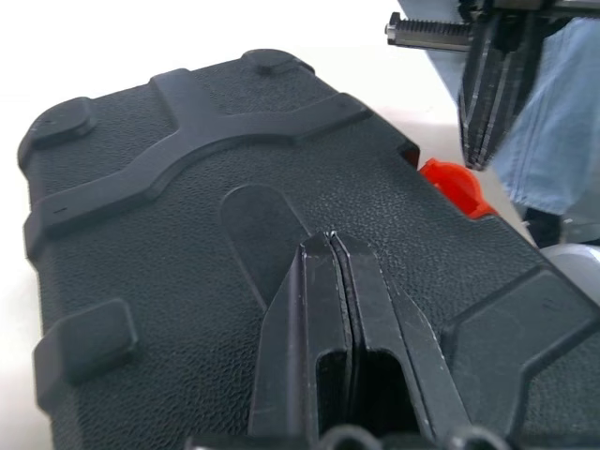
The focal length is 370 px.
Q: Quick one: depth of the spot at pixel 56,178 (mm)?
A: about 127mm
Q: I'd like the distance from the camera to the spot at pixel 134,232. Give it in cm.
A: about 11.1cm
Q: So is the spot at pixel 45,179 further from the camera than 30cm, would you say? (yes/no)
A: no
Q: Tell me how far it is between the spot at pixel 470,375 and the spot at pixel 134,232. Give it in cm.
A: about 9.9cm
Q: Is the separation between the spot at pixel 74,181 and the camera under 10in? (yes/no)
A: yes
